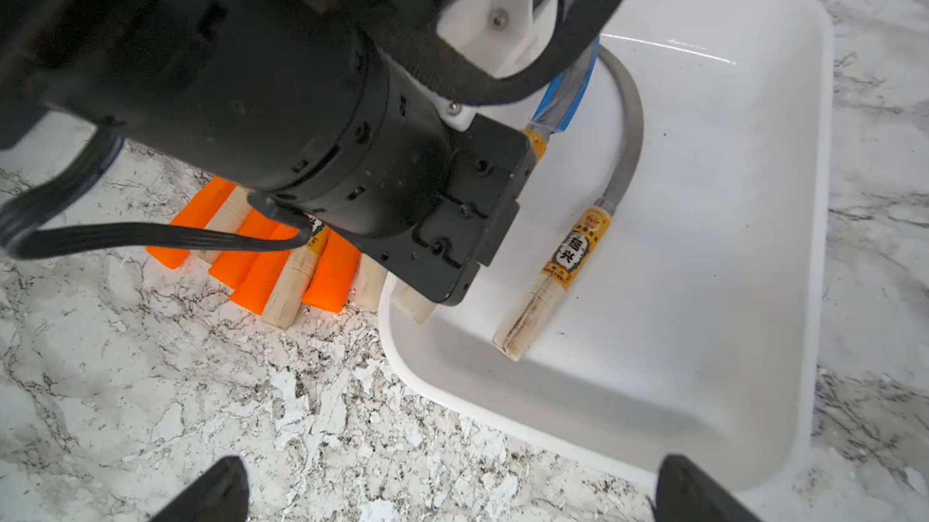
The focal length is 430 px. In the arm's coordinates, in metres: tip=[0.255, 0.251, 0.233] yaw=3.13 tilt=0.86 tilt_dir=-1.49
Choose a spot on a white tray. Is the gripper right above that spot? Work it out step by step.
White tray: pixel (670, 360)
Going straight down, the gripper lands at: (471, 446)
Offset right in the image ≈ 0.144 m
Offset up in the image ≈ 0.055 m
Image right, in the arm's axes = (cos(yaw), sin(yaw)) = (cos(3.13), sin(3.13)) = (-1.000, 0.012)
Image up, in the arm's axes = (-sin(yaw), cos(yaw)) = (-0.012, -1.000)
Move = offset right · image right + offset up · image up = 0.144 · (-1.000, 0.012) + 0.055 · (-0.012, -1.000) = (-0.145, -0.053) m
Goal = tip + move = (0.255, 0.251) + (-0.145, -0.053) = (0.110, 0.198) m
Distance to move = √((-0.145)² + (-0.053)²) = 0.154 m
Lined up (within 0.02 m)? 0.154 ≥ 0.02, so no
